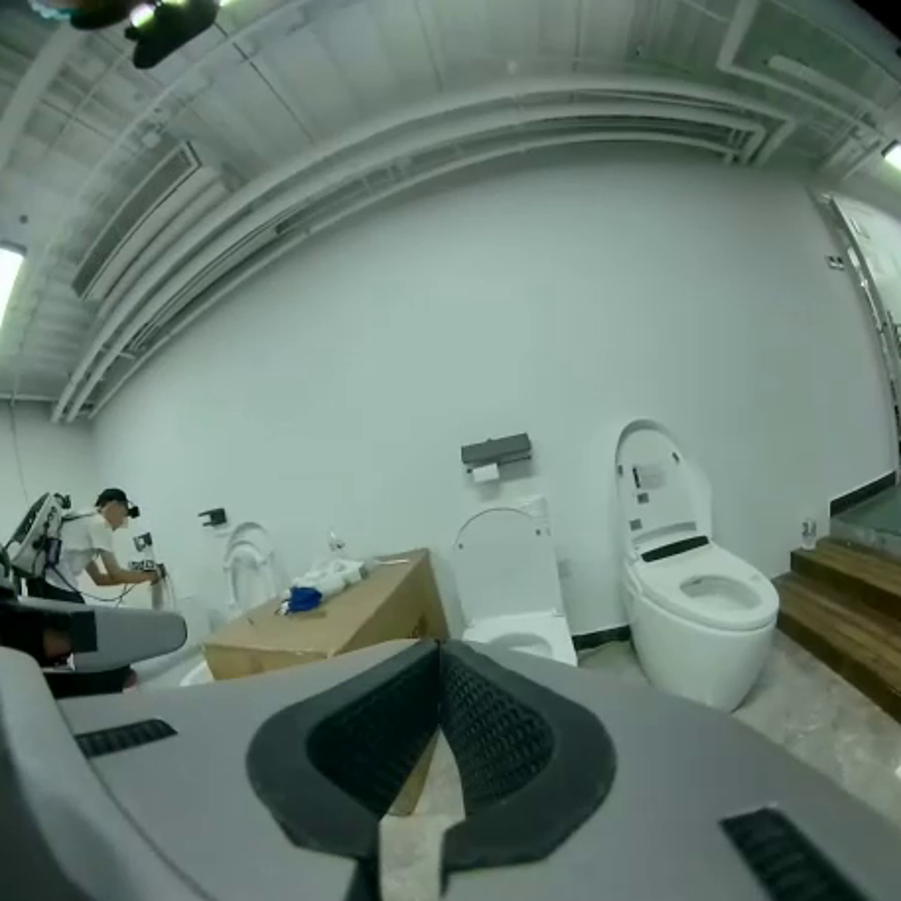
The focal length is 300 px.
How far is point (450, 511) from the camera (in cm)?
133.9
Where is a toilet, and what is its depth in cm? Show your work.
Position in the image: (511, 590)
Opposite edges: (460, 600), (558, 579)
Apparent size = √((558 − 460)² + (600 − 579)²) = 100 px
True size ≈ 35.6 cm
Distance from the camera = focal length × true size ÷ apparent size = 300 × 35.6 ÷ 100 = 106.8 cm
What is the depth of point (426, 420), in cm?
130.7
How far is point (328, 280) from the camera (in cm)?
132.6
